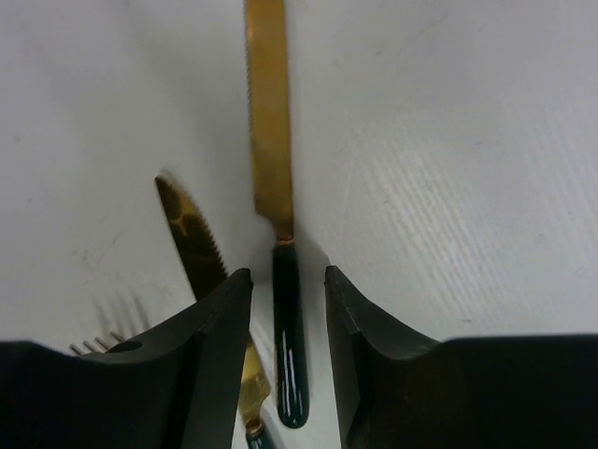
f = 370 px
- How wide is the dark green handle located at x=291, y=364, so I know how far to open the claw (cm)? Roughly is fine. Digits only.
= 1
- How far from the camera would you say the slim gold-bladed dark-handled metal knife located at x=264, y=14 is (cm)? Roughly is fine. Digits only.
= 13
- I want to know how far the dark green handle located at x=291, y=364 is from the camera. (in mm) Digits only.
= 153
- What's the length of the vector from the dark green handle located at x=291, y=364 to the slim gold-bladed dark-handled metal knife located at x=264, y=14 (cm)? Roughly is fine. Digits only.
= 13
